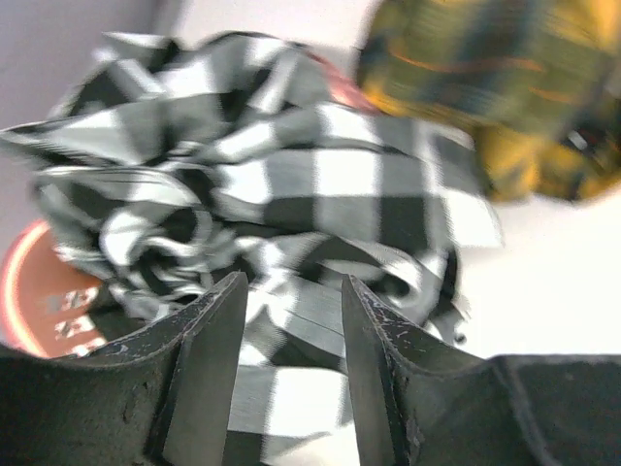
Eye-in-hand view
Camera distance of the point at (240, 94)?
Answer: Looking through the camera, the point at (240, 94) is about 26.4 centimeters away.
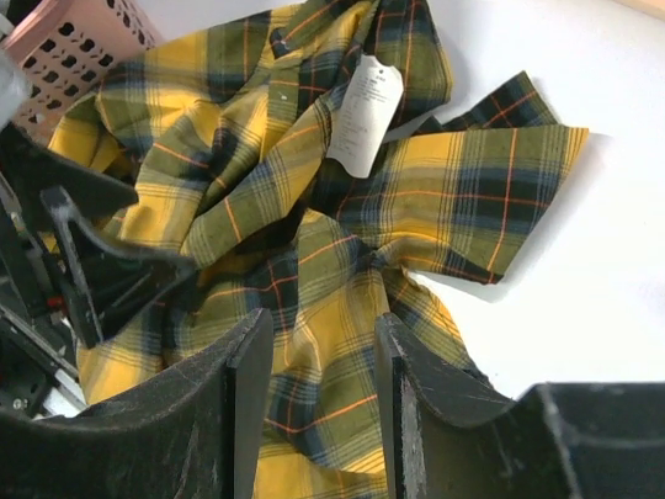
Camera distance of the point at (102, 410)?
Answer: Looking through the camera, the point at (102, 410) is about 7.2 centimeters away.
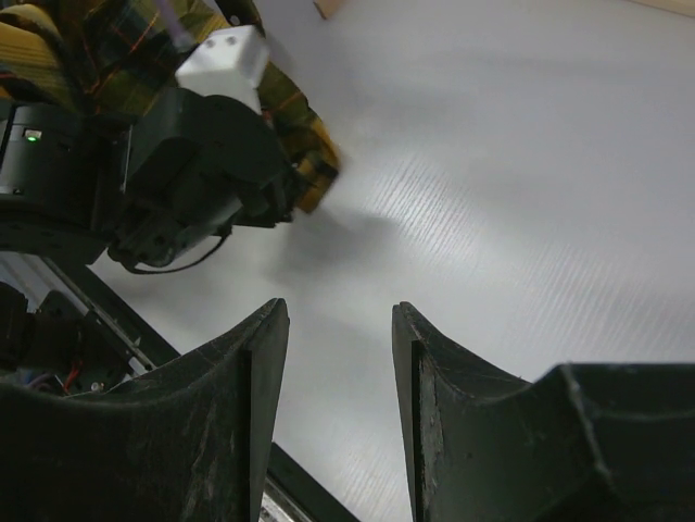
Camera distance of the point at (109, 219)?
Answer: Looking through the camera, the point at (109, 219) is about 24.2 centimeters away.
